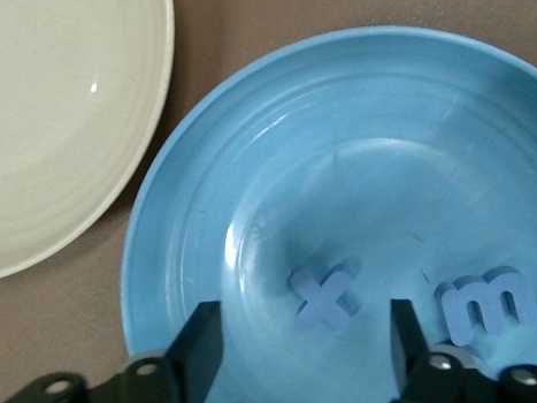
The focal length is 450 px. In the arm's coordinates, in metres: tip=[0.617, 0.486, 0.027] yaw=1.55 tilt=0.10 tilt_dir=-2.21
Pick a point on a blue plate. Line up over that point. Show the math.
Blue plate: at (404, 161)
Spot straight below the gripper: (309, 303)
Error right in the picture ≈ 0.039 m
Error up in the picture ≈ 0.056 m
Picture right, in the arm's axes = (cos(yaw), sin(yaw)) = (cos(1.55), sin(1.55)) = (0.021, 1.000)
Picture up, in the arm's axes = (-sin(yaw), cos(yaw)) = (-1.000, 0.021)
Move = error right × picture right + error up × picture up = 0.039 × (0.021, 1.000) + 0.056 × (-1.000, 0.021) = (-0.055, 0.040) m
Goal = tip + move = (0.617, 0.486) + (-0.055, 0.040) = (0.562, 0.526) m
Distance to move = √((-0.055)² + 0.040²) = 0.068 m
Lined up before moving (within 0.02 m)? 0.068 ≥ 0.02, so no
